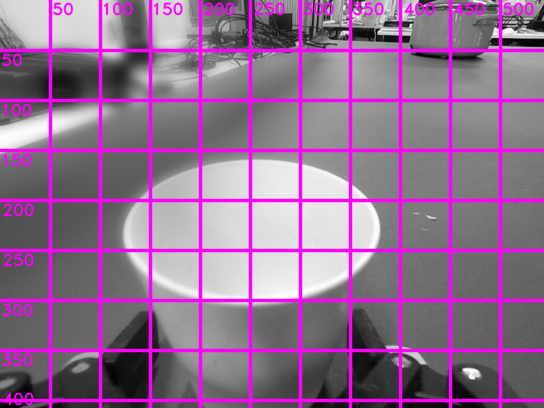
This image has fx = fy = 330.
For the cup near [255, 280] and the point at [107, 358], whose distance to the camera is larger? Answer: The cup near [255, 280].
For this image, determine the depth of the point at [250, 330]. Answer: 7.7 centimetres.
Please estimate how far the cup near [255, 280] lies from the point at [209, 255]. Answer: 3.0 centimetres.
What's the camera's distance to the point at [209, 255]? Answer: 14.0 centimetres.
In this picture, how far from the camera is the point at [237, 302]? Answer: 7.1 centimetres.
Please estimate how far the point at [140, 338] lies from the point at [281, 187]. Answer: 8.4 centimetres.
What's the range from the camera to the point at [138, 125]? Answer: 44.1 centimetres.
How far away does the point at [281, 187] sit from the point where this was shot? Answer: 13.3 centimetres.
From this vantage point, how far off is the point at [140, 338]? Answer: 13.2 centimetres.
